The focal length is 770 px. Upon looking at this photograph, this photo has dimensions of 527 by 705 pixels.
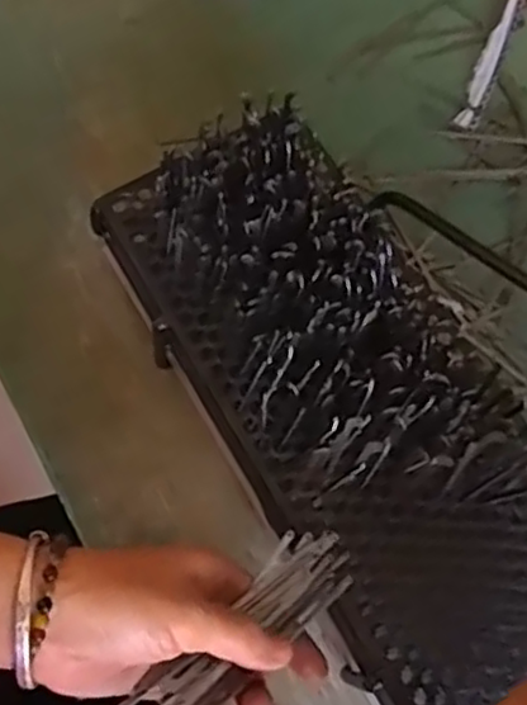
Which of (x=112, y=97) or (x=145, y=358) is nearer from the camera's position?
(x=145, y=358)

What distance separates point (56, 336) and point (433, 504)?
266 mm

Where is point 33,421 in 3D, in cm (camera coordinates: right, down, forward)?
(-15.1, 4.5, 50.4)

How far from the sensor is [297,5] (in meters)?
0.630

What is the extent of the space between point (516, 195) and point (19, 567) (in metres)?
0.444

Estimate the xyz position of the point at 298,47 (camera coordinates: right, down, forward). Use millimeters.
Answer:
(28, -246, 613)

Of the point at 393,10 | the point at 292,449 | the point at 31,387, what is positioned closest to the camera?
the point at 292,449

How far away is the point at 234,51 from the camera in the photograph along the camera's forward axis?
1.976 feet

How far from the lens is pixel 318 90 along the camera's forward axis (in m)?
0.599

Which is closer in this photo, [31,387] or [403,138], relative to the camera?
[31,387]

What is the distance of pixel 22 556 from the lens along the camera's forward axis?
32.0 centimetres

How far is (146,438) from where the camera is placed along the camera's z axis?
1.606 ft

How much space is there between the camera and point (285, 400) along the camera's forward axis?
0.422 m

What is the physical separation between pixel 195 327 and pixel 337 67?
0.295 m

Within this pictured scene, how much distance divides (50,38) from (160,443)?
330 millimetres

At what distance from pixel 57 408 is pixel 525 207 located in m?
0.369

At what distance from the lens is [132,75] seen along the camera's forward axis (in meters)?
0.585

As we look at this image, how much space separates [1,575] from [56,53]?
41.9cm

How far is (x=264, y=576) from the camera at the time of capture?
0.381 m

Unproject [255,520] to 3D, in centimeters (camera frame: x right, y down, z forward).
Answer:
(-0.5, 10.0, 47.3)

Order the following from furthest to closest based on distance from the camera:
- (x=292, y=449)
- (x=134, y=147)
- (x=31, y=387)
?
(x=134, y=147) → (x=31, y=387) → (x=292, y=449)

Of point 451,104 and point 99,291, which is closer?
point 99,291

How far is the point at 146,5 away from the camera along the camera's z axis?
608 millimetres
